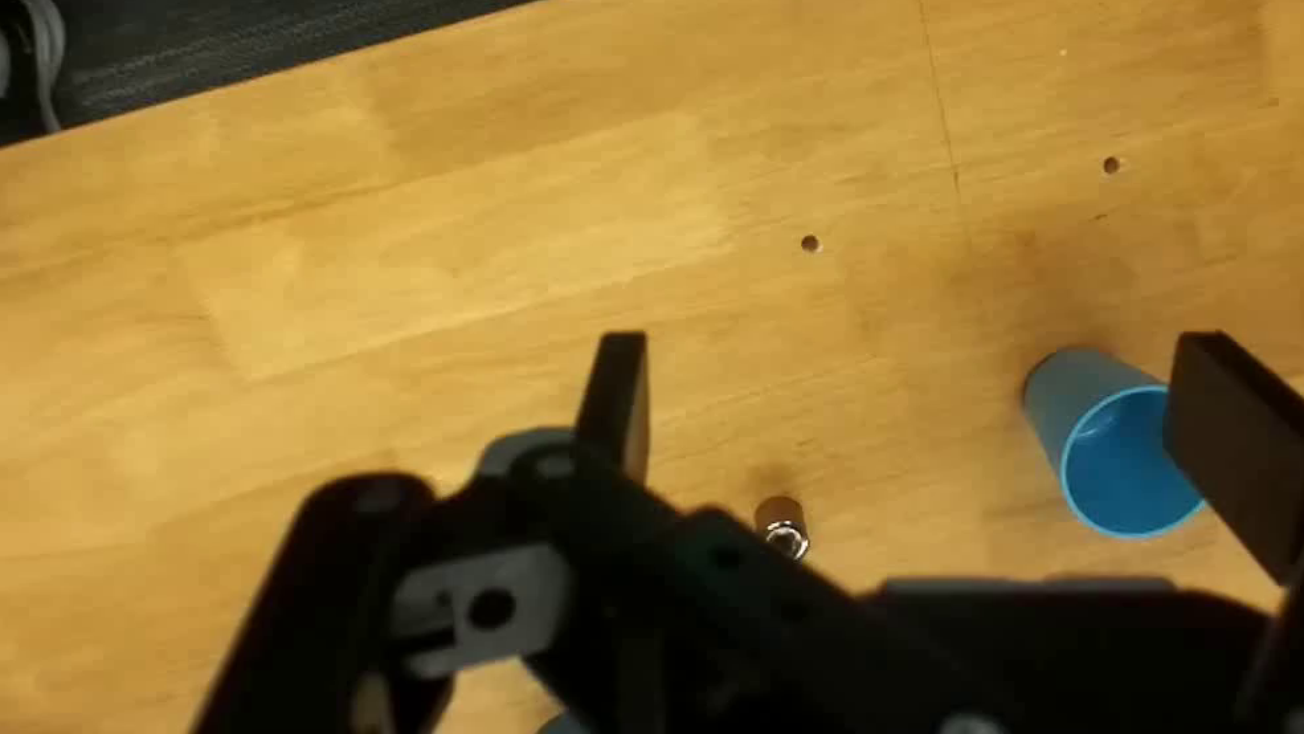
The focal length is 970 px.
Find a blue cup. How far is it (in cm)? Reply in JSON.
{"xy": [1115, 457], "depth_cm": 50.9}
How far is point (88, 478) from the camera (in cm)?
51.9
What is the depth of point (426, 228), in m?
0.492
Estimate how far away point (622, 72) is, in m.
0.476
